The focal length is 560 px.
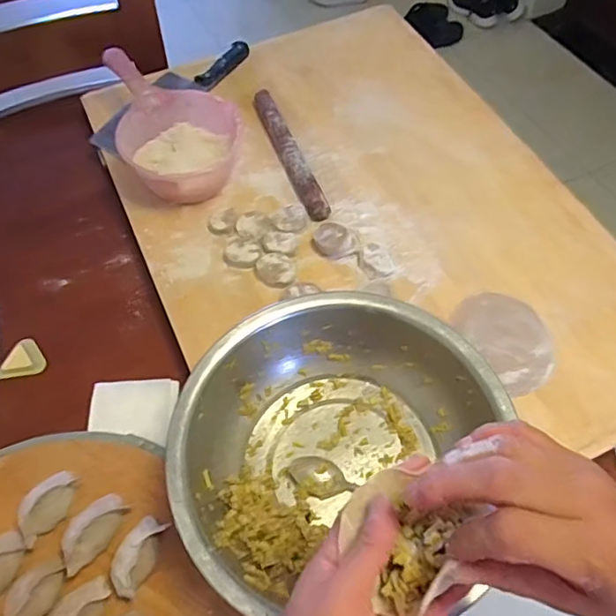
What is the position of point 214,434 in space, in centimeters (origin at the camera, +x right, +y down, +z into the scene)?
(-9.1, 12.3, 54.7)

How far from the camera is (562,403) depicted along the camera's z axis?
605mm

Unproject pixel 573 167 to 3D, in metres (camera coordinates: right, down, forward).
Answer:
(0.888, -0.472, 1.883)

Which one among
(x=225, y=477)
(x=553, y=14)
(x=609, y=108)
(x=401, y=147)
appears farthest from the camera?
(x=553, y=14)

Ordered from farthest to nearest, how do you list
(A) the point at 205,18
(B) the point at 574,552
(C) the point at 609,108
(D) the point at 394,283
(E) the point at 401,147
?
(A) the point at 205,18
(C) the point at 609,108
(E) the point at 401,147
(D) the point at 394,283
(B) the point at 574,552

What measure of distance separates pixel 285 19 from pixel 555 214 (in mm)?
1996

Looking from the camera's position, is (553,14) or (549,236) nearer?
(549,236)

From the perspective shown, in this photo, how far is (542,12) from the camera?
2.186 meters

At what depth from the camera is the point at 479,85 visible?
2274mm

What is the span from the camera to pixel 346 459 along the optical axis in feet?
1.869

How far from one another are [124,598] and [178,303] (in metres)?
0.314

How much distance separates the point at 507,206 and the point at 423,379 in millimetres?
285

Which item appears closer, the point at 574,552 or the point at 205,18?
the point at 574,552

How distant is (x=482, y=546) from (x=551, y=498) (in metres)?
0.036

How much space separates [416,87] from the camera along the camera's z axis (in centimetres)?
85.1

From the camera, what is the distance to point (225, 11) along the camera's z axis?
2579 mm

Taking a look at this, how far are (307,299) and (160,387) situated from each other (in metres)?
0.214

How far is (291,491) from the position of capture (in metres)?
0.554

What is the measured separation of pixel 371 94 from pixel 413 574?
72.2cm

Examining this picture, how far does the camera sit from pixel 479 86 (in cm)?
227.7

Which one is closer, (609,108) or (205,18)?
(609,108)

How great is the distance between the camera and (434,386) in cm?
58.0

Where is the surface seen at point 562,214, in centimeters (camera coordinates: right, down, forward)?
(32.9, -12.0, 72.6)
